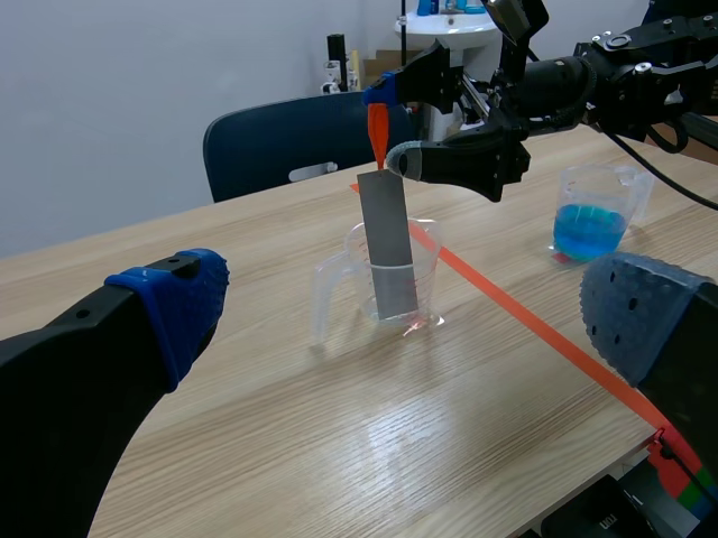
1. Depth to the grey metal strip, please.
448 millimetres
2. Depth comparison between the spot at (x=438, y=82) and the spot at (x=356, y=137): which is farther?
The spot at (x=356, y=137)
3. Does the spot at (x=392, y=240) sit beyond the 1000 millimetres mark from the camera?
Nope
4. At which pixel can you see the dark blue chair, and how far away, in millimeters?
(x=282, y=140), 872 millimetres
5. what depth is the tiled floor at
Not in the image
